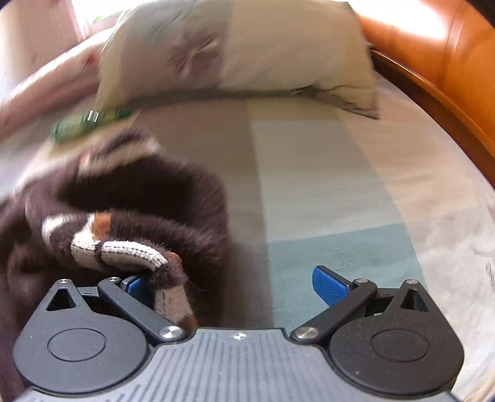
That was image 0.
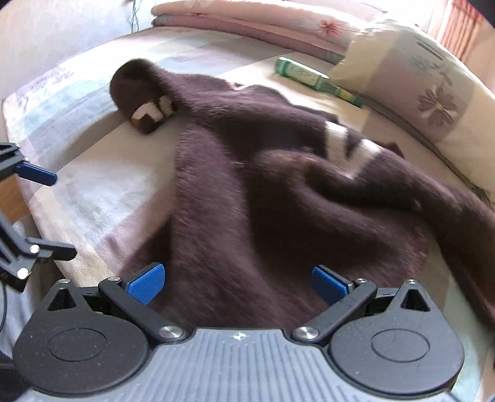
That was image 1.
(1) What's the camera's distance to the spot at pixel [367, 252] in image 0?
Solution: 23.9 cm.
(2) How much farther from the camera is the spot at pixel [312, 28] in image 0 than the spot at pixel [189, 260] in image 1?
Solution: 15.5 cm.
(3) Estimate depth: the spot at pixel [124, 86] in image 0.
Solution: 41.5 cm.
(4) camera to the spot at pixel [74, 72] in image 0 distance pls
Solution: 52.3 cm.
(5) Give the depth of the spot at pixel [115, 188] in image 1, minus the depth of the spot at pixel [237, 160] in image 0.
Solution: -7.3 cm.
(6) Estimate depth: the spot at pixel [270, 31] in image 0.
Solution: 32.9 cm.
